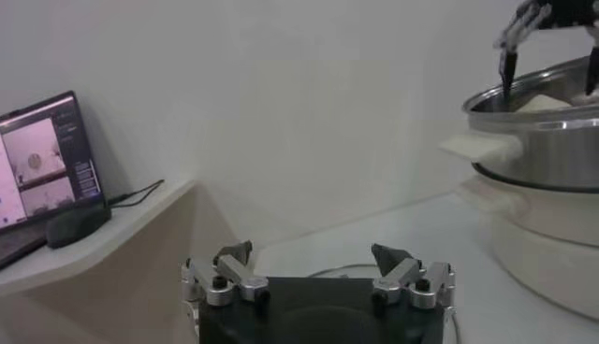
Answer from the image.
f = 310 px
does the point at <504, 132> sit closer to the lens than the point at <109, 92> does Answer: Yes
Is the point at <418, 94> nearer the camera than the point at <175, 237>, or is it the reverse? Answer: point at <418, 94>
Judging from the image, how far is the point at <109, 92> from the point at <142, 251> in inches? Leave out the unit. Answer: 14.9
